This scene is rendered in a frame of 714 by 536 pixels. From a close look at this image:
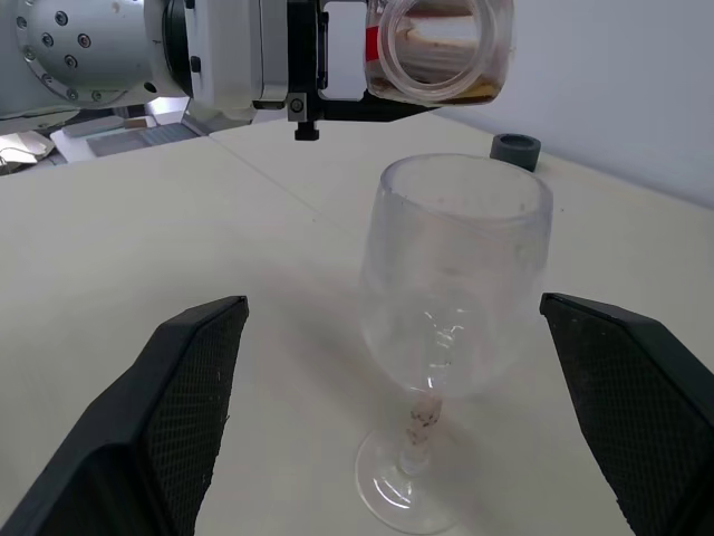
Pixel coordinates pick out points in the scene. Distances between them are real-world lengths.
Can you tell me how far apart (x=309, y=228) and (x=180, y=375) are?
15.66 inches

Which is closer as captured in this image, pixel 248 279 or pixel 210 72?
pixel 210 72

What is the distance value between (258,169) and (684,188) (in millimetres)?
533

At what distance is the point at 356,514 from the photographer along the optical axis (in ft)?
0.74

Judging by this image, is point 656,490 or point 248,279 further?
point 248,279

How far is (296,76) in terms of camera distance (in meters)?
0.18

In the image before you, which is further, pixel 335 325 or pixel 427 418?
pixel 335 325

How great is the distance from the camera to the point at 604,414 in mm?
79

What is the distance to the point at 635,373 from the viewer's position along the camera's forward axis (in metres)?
0.07

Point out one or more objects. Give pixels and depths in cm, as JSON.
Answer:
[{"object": "drink", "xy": [437, 91], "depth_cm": 16.7}]

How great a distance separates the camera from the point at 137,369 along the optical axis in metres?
0.07

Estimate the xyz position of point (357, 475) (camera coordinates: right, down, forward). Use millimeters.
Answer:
(3, 113, 243)

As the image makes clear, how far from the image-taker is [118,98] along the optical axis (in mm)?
224

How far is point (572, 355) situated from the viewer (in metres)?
0.09

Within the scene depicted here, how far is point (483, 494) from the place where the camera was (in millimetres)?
234

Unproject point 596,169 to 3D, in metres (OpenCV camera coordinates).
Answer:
(0.336, -0.138, 0.603)

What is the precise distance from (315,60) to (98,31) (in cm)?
10.7
